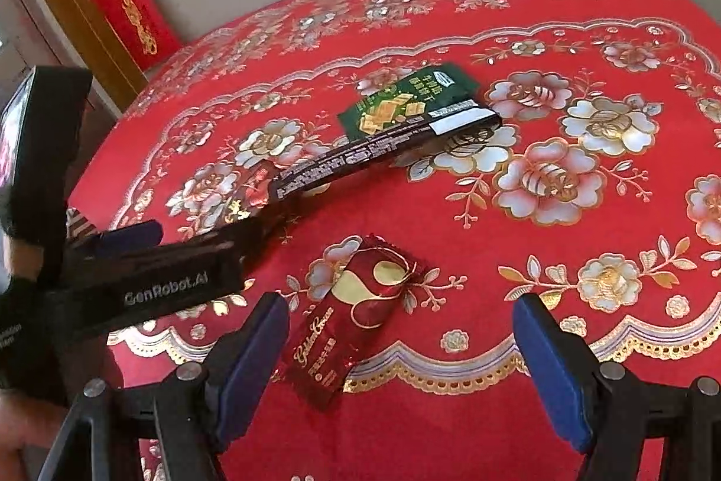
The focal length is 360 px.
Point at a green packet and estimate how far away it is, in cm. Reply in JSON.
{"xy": [428, 89], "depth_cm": 24.2}
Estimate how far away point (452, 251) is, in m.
0.174
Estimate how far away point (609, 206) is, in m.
0.162
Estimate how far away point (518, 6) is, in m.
0.311
